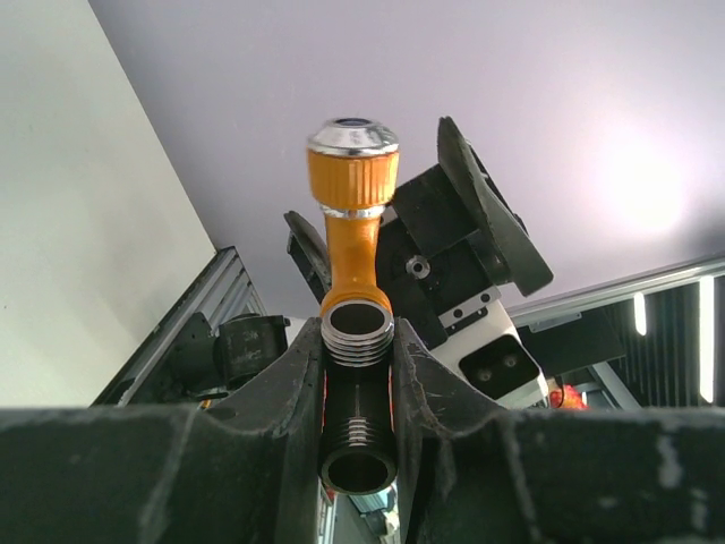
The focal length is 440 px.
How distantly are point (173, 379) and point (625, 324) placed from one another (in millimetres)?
4249

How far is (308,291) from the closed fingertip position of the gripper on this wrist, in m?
0.726

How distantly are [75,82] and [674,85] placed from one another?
0.854 m

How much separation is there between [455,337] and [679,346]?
11.911 feet

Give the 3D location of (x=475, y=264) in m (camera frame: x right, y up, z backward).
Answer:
(0.070, 0.005, -0.283)

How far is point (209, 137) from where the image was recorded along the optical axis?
738 millimetres

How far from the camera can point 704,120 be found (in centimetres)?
70.4

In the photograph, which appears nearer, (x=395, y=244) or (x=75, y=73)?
(x=395, y=244)

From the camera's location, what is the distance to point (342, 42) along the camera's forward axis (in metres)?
0.675

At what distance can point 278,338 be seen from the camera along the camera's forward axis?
0.529 metres

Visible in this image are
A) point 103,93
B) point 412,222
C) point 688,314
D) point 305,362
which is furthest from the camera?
point 688,314

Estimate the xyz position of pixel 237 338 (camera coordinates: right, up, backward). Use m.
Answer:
(-0.149, -0.076, -0.511)

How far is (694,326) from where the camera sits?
2.851 m

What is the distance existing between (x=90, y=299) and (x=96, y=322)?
2.5cm

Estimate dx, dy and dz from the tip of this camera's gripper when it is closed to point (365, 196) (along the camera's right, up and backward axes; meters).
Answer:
(0.002, 0.039, 0.031)

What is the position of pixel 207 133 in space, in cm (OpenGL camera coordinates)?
(-26.4, 23.4, -73.4)

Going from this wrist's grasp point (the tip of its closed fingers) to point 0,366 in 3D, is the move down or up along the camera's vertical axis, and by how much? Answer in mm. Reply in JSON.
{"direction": "down", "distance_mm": 57}

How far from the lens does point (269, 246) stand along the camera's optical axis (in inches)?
32.53

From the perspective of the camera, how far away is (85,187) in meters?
0.500

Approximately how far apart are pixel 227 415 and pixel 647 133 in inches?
33.26

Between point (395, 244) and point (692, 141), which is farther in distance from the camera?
point (692, 141)

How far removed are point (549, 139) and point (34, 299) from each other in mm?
734

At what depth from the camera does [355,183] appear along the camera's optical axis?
0.115m

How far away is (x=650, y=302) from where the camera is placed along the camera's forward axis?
3.326 metres

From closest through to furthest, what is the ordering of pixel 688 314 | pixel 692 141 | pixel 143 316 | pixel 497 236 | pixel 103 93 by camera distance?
pixel 497 236, pixel 143 316, pixel 103 93, pixel 692 141, pixel 688 314

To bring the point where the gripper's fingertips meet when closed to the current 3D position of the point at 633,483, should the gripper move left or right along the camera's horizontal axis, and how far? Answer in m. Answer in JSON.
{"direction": "right", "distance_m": 0.021}

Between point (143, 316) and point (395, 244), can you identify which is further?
point (143, 316)
